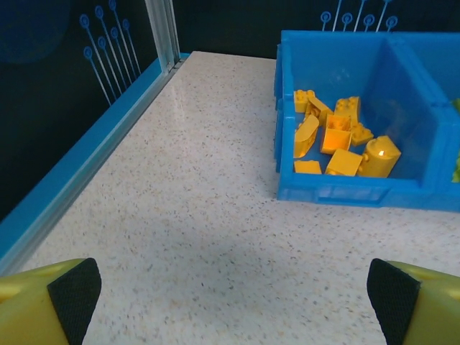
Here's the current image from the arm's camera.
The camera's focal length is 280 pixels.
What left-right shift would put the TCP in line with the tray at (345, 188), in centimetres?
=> right: 11.3
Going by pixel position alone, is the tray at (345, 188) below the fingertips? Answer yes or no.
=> No.
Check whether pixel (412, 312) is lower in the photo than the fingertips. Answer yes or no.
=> Yes.
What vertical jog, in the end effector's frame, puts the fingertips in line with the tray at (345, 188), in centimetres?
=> down: 7.1
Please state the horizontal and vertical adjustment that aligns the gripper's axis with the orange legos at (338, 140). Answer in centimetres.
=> right: 13.1 and down: 5.3
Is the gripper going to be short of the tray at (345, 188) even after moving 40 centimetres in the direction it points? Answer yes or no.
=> No.
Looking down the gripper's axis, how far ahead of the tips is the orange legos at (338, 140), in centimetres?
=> 27.0
